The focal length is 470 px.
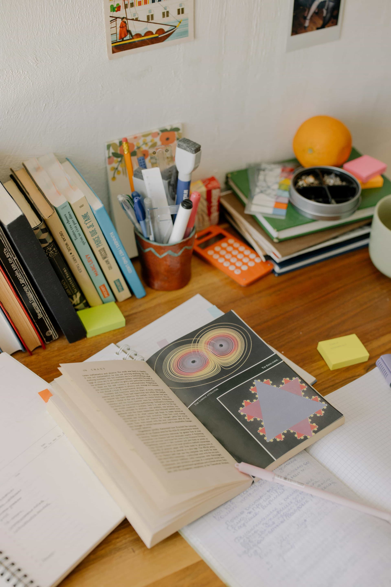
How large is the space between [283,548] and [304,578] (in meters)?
0.04

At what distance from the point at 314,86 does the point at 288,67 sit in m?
0.09

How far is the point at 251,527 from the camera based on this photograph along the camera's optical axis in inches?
23.3

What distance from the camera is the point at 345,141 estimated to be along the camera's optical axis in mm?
992

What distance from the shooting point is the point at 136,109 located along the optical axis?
34.2 inches

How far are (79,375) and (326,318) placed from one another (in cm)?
47

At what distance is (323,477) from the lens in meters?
0.65

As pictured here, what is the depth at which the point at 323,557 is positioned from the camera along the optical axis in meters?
0.56

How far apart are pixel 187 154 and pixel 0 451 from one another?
53 centimetres

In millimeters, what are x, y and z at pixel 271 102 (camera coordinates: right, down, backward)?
(163, -407, -1010)

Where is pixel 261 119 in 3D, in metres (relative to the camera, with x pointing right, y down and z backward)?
(0.14, -0.38, -1.03)

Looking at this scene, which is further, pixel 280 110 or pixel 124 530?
pixel 280 110

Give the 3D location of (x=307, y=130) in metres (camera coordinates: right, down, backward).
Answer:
(0.24, -0.35, -1.01)

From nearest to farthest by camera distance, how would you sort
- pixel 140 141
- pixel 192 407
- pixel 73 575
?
pixel 73 575
pixel 192 407
pixel 140 141

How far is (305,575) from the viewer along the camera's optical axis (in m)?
0.55

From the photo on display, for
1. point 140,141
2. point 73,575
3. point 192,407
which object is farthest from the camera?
point 140,141

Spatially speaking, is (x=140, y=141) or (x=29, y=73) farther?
(x=140, y=141)

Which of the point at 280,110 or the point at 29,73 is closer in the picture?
the point at 29,73

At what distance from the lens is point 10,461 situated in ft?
2.12

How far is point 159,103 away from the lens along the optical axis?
0.89 meters

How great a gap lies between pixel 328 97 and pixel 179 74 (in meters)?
0.39

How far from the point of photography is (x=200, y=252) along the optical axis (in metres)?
1.00

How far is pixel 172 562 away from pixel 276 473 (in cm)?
17
